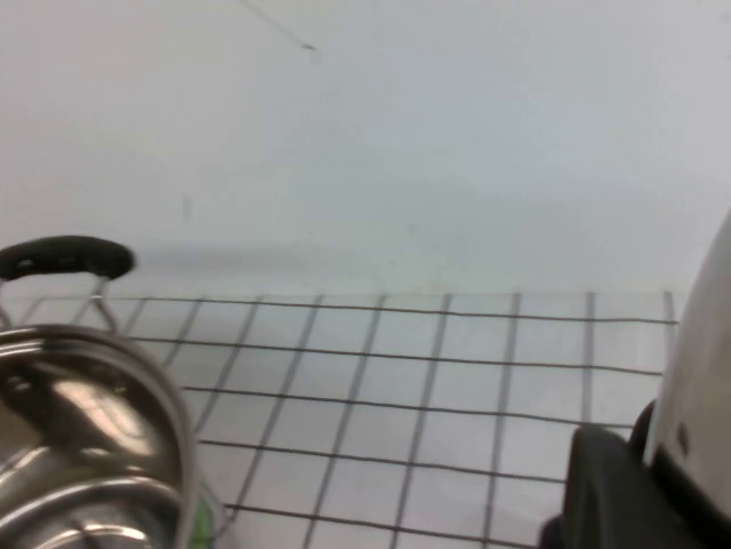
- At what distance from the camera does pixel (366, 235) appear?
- 459 mm
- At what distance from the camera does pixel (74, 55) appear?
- 391 mm
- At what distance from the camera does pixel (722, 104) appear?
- 343 mm
